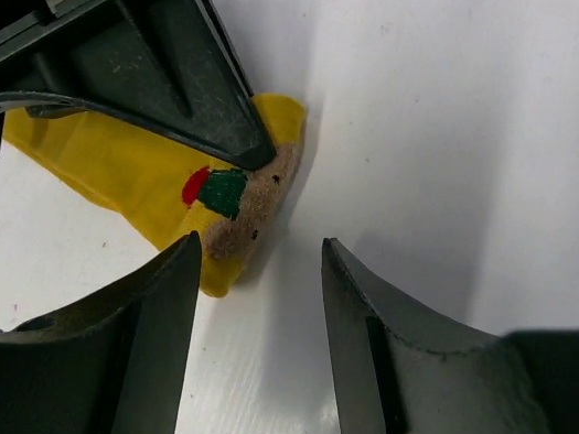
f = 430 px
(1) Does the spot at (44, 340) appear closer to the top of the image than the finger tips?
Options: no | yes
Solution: no
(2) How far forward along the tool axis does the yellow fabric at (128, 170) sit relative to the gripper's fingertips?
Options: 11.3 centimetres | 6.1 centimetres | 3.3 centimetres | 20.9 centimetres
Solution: 6.1 centimetres
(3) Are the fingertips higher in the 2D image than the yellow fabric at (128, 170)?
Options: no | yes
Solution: no
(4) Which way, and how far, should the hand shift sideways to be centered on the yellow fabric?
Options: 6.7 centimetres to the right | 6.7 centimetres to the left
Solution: 6.7 centimetres to the left
